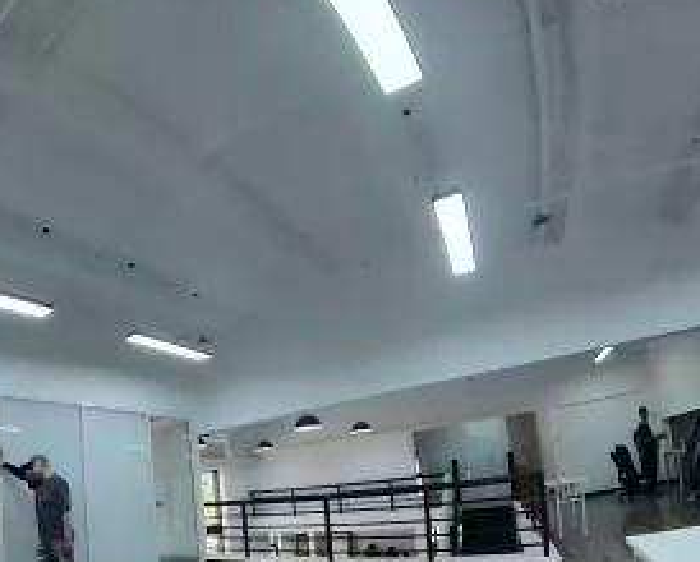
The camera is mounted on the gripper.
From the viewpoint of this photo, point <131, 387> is 4.50 meters away.
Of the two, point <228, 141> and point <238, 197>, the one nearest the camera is point <228, 141>.
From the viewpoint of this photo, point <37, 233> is 2.96 meters away.
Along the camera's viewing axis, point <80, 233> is 3.20 meters out.
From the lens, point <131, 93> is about 2.42 meters away.
